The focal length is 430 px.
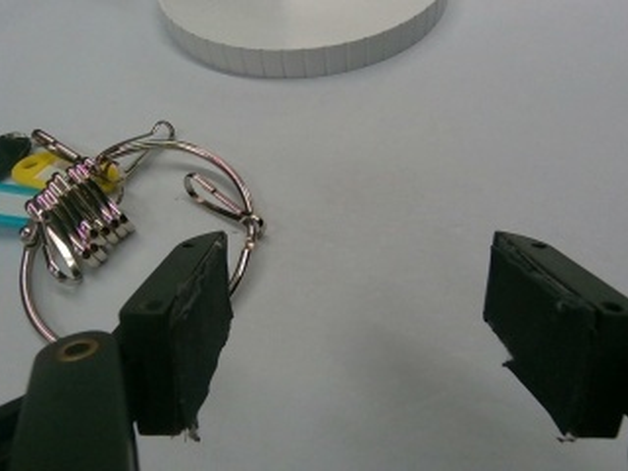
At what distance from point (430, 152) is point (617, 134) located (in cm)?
7.9

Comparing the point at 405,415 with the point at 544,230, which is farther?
the point at 544,230

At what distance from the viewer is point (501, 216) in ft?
0.522

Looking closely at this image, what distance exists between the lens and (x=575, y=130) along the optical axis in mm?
179

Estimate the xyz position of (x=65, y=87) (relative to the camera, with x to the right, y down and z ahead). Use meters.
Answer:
(-0.128, -0.077, 0.221)

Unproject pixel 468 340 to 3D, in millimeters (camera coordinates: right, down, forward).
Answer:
(49, 33, 135)

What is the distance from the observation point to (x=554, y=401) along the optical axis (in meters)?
0.073

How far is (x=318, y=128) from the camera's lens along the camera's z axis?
191mm

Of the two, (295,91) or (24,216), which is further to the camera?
(295,91)

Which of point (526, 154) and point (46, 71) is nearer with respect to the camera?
point (526, 154)

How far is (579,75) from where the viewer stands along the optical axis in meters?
0.197

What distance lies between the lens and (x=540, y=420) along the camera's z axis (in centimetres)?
12.1

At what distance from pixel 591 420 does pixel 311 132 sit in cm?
15.0

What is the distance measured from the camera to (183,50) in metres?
0.231

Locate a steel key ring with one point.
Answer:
(142, 207)

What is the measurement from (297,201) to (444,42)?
123 millimetres

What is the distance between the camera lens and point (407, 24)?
210 millimetres

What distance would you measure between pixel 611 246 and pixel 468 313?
60mm
